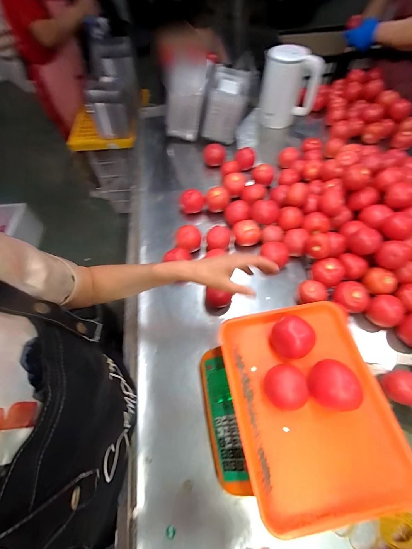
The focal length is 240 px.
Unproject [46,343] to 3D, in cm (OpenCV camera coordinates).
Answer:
(-15.9, 6.9, 24.0)

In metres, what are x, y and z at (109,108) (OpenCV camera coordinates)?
(-0.483, -0.832, 1.202)

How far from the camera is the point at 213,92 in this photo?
0.785m

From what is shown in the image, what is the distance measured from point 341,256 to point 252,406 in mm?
423

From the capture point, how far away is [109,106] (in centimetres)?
118.9

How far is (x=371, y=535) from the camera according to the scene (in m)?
0.397

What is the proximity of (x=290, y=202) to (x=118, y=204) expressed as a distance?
1549mm

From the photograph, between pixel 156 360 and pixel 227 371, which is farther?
pixel 156 360

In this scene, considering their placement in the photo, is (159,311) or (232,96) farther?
(232,96)

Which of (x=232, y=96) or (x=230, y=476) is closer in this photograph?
(x=230, y=476)

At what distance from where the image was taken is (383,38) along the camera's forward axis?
0.902 meters

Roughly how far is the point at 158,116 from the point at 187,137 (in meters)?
0.241

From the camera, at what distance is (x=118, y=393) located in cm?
36.0

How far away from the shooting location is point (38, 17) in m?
1.131

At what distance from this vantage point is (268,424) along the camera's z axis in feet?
1.243

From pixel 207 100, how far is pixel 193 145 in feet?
0.509

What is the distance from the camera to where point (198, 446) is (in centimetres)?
45.6

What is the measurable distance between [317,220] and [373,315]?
27.3 centimetres

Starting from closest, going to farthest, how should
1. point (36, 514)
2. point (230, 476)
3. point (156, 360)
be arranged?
point (36, 514) → point (230, 476) → point (156, 360)

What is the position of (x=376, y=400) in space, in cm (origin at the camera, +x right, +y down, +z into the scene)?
(26.9, 19.9, 37.8)

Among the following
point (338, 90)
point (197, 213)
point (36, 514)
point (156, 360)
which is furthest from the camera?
point (338, 90)

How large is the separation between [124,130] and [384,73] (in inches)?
47.15

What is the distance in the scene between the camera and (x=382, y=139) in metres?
0.899
